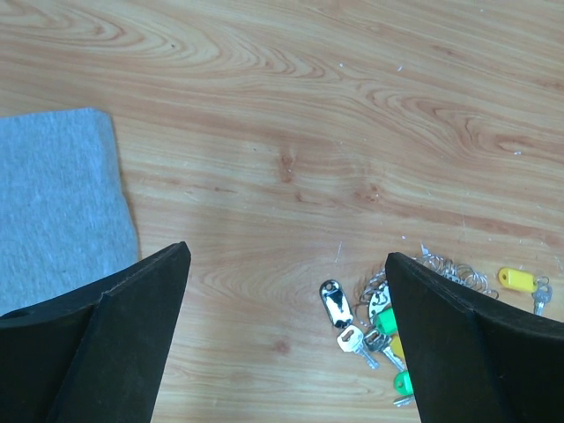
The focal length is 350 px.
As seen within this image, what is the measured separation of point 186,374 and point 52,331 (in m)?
0.27

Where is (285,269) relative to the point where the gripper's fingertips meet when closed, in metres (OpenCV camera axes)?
(-0.001, 0.033, 0.176)

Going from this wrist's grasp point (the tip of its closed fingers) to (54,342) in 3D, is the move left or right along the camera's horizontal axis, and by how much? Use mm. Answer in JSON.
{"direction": "left", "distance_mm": 45}

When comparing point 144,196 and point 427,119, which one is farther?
point 427,119

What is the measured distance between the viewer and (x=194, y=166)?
1.020 ft

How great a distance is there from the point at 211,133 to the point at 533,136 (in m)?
0.36

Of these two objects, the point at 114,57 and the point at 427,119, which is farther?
the point at 427,119

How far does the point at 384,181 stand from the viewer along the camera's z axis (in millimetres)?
348

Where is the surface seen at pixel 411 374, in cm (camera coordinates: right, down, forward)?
(4.3, 5.5, 11.8)

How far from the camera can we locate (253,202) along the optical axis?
321 millimetres

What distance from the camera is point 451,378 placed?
8.9 centimetres

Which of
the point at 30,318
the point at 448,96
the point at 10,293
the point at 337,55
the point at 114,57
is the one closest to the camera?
the point at 30,318

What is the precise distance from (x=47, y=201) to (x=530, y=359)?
30.7 centimetres

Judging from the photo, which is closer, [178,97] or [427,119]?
[178,97]

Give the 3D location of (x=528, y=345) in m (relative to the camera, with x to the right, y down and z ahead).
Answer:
(0.043, 0.024, 0.061)

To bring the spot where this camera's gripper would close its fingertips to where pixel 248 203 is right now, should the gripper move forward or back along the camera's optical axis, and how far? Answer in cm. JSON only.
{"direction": "forward", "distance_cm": 17.0}

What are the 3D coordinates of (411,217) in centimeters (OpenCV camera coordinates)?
(12.7, 0.3, 35.3)

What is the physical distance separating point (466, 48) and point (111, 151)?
0.38 metres

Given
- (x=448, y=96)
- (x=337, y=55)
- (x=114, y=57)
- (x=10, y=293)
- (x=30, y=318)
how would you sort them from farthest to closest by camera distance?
(x=448, y=96), (x=337, y=55), (x=114, y=57), (x=10, y=293), (x=30, y=318)

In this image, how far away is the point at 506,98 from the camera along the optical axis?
38.1 centimetres

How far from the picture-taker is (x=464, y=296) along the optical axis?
0.09 m

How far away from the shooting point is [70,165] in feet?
0.87

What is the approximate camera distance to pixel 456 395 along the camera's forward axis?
8.6 centimetres

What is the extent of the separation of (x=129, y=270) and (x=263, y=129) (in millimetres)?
237

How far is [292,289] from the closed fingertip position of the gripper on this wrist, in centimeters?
18.4

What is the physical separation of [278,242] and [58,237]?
7.05 inches

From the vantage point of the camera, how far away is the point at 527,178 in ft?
1.26
